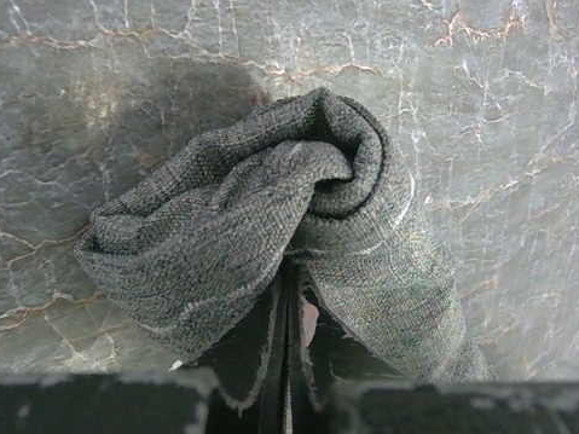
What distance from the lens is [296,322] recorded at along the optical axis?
0.10 meters

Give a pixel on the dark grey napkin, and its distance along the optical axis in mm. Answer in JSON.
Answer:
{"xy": [239, 213], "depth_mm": 108}

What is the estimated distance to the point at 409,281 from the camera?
0.497 ft

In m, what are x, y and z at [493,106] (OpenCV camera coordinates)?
(0.078, -0.042, 0.198)

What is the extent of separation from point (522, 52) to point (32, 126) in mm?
174

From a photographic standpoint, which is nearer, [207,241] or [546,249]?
[207,241]

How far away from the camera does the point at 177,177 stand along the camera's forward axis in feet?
0.39

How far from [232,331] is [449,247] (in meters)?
0.14

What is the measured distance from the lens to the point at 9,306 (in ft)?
0.38

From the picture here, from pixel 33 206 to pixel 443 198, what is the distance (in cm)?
14.3

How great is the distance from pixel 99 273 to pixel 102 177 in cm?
2.2

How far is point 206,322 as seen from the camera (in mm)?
116

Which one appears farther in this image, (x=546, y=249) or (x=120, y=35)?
(x=546, y=249)

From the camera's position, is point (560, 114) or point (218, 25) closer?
point (218, 25)

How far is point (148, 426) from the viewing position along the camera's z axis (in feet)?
0.10

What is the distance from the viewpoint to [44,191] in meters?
0.11

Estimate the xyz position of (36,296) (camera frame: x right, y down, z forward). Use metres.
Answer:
(-0.057, 0.018, 0.119)

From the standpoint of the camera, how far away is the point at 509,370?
29.4 centimetres
